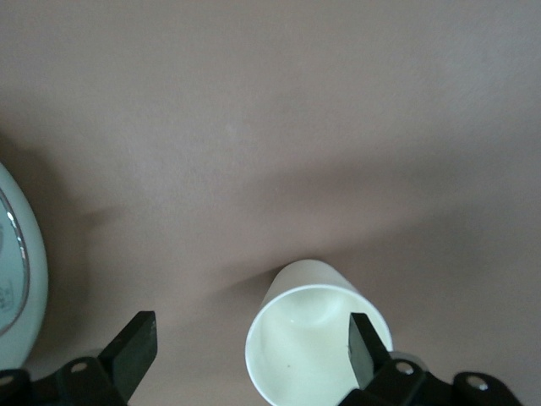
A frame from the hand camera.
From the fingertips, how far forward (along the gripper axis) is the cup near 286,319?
8.2 cm.
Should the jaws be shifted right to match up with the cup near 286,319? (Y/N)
Y
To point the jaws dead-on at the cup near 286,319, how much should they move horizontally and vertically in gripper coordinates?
Right 2.0 cm, down 3.1 cm.
